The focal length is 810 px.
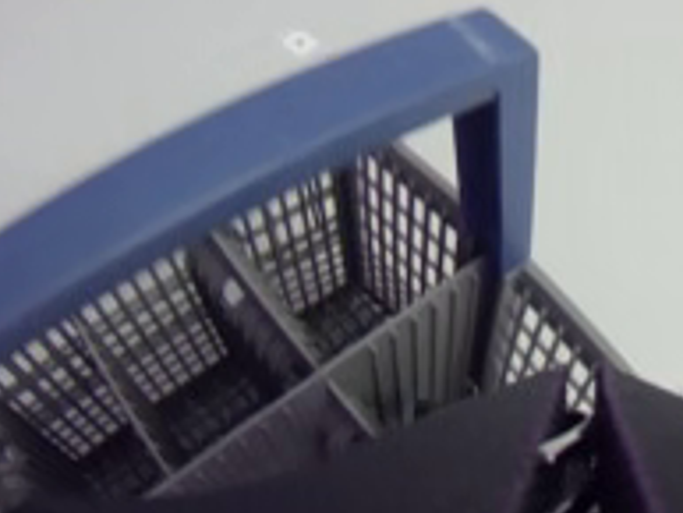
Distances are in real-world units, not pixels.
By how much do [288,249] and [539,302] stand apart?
4.48 inches

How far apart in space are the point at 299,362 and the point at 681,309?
20.1 cm

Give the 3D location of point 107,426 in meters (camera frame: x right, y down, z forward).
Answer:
(-0.094, 0.066, 0.302)

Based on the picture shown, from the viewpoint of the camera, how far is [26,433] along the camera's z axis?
262 mm

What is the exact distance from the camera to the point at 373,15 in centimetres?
44.4

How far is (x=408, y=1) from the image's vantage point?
0.449 meters

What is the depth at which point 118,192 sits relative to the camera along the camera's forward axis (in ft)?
0.385

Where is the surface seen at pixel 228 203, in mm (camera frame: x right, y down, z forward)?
(-17, -8, 120)

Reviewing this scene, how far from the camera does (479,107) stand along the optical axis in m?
0.154

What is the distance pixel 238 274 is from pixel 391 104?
0.108m

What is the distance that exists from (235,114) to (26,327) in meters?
0.047

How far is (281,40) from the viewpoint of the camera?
1.437 ft

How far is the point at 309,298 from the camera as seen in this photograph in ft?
1.074

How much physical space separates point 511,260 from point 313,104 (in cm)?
9.3

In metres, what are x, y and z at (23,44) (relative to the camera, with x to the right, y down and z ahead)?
(-0.202, -0.120, 0.456)

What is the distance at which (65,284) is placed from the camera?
0.361ft

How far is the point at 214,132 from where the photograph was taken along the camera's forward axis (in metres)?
0.125

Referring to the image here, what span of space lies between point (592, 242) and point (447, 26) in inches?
9.35
